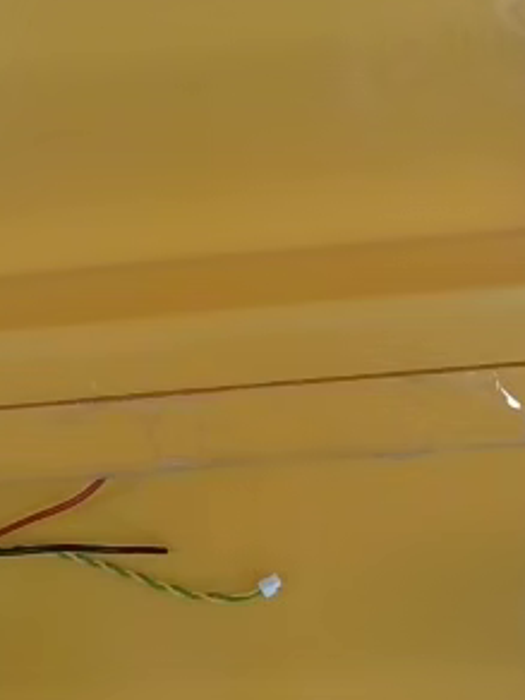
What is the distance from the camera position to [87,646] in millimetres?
261

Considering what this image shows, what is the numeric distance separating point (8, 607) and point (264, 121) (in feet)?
0.49

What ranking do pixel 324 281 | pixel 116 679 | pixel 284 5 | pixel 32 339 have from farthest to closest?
pixel 116 679
pixel 284 5
pixel 324 281
pixel 32 339

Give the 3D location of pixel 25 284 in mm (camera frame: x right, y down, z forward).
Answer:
(-61, -17, 241)

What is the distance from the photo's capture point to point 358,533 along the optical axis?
0.26 metres

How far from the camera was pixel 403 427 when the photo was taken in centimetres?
19.3

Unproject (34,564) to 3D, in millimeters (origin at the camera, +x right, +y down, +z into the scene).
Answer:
(-63, 60, 256)

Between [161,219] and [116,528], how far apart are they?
8.4 centimetres

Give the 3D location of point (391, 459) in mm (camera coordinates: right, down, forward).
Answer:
(34, 29, 257)

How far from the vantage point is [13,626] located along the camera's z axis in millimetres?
258

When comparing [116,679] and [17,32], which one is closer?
[17,32]

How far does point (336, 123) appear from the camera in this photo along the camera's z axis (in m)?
0.24

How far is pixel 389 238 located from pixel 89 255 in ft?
0.25

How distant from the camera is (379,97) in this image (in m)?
0.24

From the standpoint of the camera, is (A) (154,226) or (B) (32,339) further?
(A) (154,226)

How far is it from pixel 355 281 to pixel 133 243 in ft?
0.21

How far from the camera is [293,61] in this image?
23.9 centimetres

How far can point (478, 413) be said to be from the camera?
7.59 inches

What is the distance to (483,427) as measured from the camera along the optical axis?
194 millimetres

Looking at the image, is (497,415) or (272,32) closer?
(497,415)

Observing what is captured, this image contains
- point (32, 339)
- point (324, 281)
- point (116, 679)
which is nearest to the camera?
point (32, 339)

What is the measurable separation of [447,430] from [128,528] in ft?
0.33

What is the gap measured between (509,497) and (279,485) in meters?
0.06
